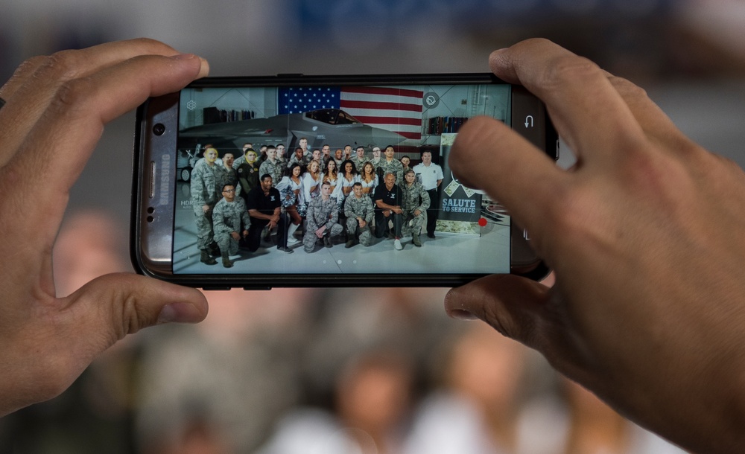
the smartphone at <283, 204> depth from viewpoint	24.9cm
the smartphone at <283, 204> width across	7.4cm
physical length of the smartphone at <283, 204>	15.1cm
